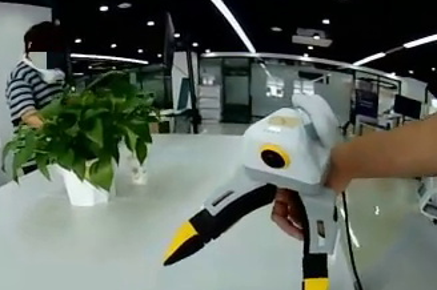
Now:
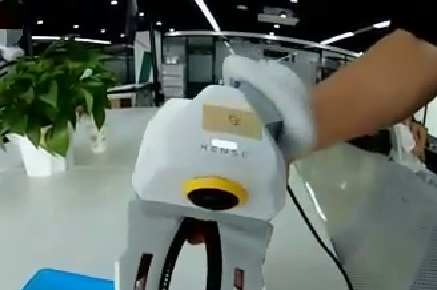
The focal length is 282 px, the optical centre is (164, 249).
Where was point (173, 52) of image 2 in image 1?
[210, 73]
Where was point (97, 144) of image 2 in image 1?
[139, 176]
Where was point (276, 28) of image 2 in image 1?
[310, 50]
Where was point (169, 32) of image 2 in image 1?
[206, 53]
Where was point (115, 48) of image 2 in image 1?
[152, 68]
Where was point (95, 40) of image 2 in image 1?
[133, 60]
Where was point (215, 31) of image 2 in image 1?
[250, 52]
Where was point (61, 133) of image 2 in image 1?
[106, 168]
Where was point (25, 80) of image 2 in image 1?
[70, 115]
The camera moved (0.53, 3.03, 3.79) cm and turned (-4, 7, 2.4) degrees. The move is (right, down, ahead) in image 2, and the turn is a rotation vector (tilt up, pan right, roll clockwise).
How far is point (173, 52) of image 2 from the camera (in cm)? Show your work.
In image 1: (210, 73)
Lens distortion: too large to triangulate
Estimated depth ≈ 519.3 cm
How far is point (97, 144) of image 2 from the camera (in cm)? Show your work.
In image 1: (139, 176)
Lens distortion: too large to triangulate
Estimated depth ≈ 76.9 cm
